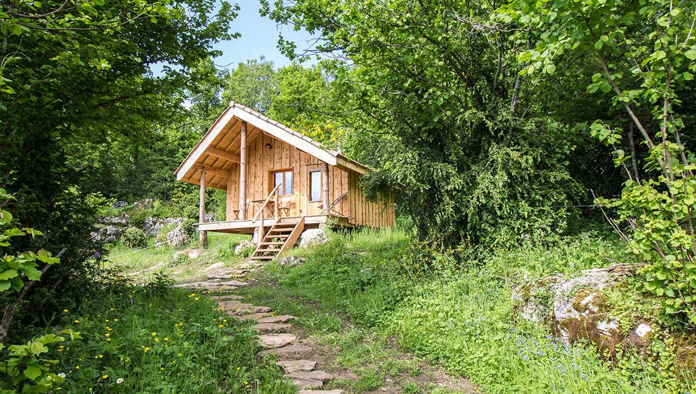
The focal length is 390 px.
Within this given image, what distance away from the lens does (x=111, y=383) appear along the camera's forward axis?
317 centimetres

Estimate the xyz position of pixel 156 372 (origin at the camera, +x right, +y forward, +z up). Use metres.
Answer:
(-1.64, 3.33, -1.50)

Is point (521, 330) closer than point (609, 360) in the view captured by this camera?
No

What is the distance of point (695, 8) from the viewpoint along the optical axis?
3578 millimetres

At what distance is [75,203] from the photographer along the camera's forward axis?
476 centimetres

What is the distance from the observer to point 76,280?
4.61 m

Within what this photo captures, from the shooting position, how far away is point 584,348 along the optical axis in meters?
3.85

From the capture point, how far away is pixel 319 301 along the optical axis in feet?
21.0

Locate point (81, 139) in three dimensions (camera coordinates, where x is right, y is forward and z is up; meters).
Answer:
(-3.91, 5.71, 0.84)

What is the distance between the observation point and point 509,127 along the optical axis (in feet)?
21.3

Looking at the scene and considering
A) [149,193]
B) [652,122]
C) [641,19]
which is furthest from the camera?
[149,193]

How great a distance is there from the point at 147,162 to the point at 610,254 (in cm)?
2631

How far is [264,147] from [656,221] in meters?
13.3

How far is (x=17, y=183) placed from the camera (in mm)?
4176

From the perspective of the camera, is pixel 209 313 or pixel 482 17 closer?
pixel 209 313

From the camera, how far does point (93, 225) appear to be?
4.97m

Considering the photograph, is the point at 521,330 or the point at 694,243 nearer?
the point at 694,243

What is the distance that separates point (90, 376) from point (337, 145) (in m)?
7.94

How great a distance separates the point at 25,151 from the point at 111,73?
1.33 meters

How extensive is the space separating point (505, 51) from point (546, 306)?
14.6ft

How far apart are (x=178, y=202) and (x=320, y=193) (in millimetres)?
11850

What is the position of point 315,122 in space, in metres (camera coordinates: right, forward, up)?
(-0.76, 9.20, 1.75)

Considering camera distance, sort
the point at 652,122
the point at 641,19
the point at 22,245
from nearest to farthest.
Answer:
the point at 22,245, the point at 641,19, the point at 652,122
